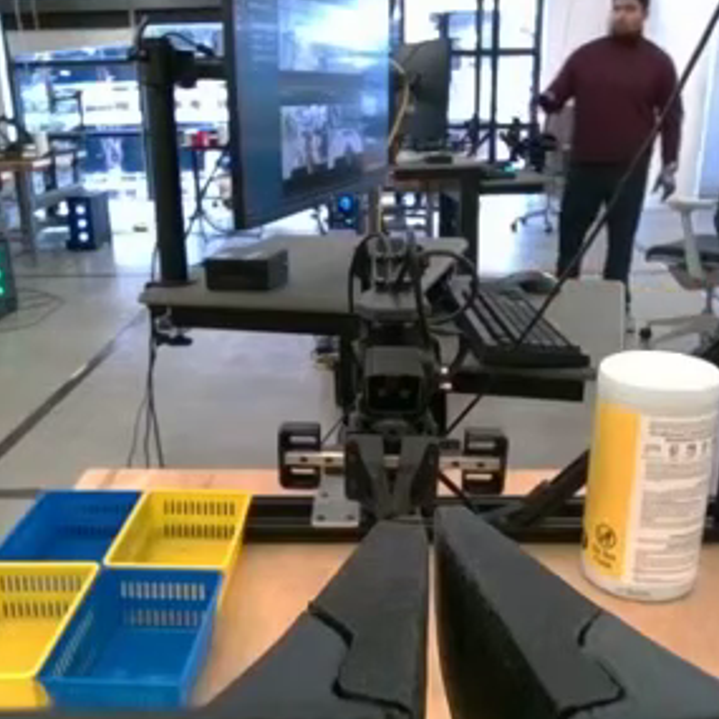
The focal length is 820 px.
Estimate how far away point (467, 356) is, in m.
1.246
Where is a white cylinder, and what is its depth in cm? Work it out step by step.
Position in the image: (659, 387)
Endpoints: (638, 599), (663, 353)
Span in pixels = √((663 - 638)² + (599 - 353)²) = 247 px
True span ≈ 22.6 cm
Depth = focal length × true span / span in pixels = 820 × 22.6 / 247 = 75.0 cm
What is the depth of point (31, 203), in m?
5.551
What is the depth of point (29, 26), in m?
5.555
